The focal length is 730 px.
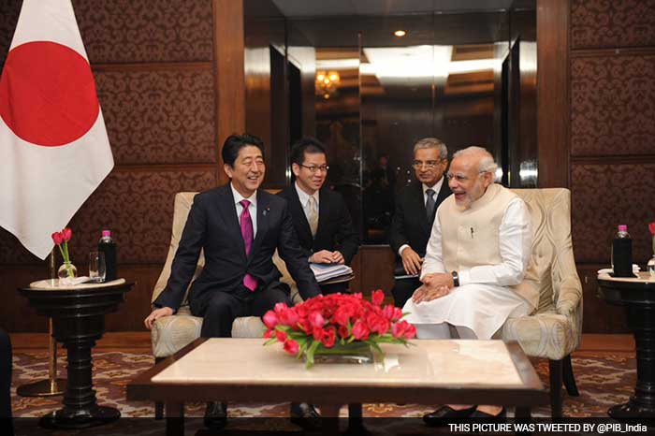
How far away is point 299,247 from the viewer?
4191 mm

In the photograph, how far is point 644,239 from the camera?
5664mm

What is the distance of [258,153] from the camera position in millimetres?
4055

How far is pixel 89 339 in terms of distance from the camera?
3.72 metres

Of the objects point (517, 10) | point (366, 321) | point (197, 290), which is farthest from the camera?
point (517, 10)

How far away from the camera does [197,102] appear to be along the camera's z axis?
5.98m

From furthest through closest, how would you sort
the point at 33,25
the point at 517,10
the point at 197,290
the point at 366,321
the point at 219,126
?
the point at 517,10 → the point at 219,126 → the point at 33,25 → the point at 197,290 → the point at 366,321

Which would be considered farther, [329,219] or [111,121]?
[111,121]

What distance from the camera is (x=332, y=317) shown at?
2502mm

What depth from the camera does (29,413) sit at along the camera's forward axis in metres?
3.81

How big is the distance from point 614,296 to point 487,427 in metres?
1.04

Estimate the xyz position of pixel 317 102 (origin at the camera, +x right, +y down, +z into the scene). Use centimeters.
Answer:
(-11, -131, 827)

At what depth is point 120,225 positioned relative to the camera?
6062mm

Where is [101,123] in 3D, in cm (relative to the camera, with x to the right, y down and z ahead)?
(-155, -64, 497)

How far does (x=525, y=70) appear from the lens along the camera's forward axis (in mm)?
6336

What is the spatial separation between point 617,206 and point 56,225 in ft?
13.7

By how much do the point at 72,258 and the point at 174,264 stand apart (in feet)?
8.55

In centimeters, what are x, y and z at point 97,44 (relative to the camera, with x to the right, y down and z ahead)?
(-190, -144, 601)

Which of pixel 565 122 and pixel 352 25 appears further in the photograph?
pixel 352 25

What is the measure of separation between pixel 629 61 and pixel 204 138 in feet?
11.2

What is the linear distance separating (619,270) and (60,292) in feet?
9.10

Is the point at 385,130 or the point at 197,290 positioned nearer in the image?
the point at 197,290

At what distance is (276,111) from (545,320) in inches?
194
